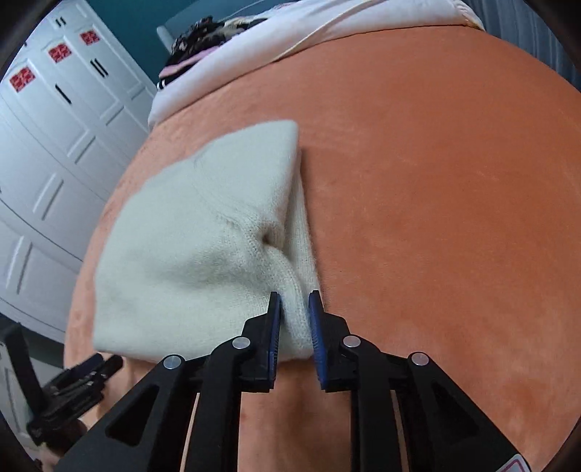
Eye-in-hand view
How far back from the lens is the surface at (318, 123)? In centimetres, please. 24.1
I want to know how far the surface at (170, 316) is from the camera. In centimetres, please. 11.7
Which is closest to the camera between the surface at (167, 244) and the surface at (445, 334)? surface at (445, 334)
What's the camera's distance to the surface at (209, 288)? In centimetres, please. 11.9
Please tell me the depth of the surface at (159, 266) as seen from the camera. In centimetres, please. 13.0
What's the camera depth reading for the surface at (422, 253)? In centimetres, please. 12.6
